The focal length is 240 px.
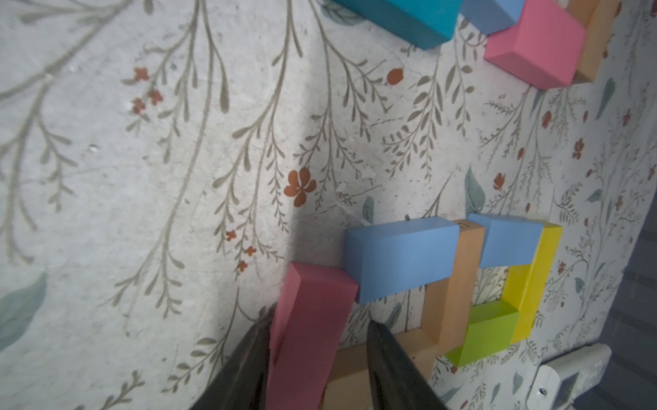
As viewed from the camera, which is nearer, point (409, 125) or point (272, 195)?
point (272, 195)

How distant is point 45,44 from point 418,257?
0.475ft

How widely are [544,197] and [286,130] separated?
0.21 meters

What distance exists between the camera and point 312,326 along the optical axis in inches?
3.84

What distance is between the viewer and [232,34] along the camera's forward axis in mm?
76

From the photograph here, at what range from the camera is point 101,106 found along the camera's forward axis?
0.215 ft

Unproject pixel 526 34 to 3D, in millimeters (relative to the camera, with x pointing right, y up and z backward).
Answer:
(96, 77, -118)

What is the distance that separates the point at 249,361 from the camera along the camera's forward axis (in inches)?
2.85

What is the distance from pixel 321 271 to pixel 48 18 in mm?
109

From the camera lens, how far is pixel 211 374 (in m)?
0.10

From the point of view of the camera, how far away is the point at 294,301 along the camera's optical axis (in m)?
0.09

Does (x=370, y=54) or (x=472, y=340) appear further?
(x=472, y=340)

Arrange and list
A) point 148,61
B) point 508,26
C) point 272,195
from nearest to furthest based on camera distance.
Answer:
1. point 148,61
2. point 272,195
3. point 508,26

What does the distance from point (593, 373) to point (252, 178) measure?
1.512ft

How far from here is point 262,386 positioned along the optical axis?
84mm

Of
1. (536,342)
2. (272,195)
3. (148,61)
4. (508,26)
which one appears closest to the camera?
(148,61)

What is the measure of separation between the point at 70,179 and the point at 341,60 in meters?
0.10

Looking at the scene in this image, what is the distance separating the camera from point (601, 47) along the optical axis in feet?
0.50

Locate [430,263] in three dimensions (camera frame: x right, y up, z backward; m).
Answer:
(0.051, -0.027, -0.123)

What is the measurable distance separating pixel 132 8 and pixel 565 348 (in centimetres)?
45.8

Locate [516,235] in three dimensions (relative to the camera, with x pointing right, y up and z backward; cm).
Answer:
(11.9, -1.8, -15.7)

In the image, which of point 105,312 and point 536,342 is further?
point 536,342

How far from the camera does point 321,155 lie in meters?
0.10
